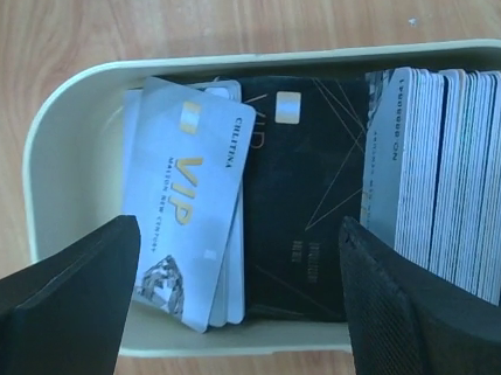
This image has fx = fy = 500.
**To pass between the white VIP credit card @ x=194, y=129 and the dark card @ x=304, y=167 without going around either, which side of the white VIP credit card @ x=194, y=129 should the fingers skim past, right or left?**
Right

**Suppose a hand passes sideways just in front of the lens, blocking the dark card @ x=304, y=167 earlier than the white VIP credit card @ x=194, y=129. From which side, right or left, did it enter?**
Right

